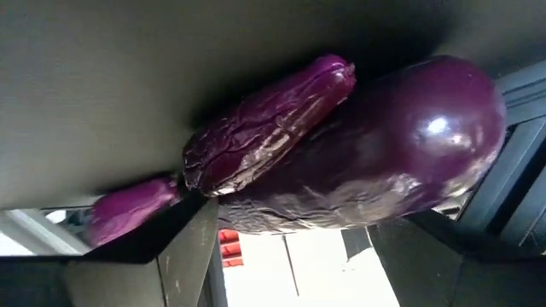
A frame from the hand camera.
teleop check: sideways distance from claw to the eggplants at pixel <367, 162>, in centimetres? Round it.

1 centimetre right

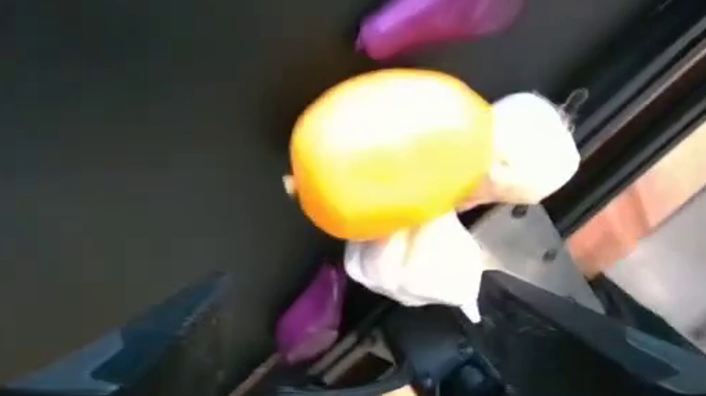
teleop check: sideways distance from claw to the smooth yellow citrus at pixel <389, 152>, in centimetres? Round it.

1 centimetre right

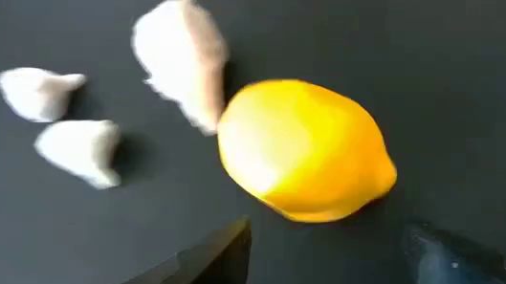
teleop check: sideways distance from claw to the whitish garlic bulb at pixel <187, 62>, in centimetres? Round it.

7 centimetres left

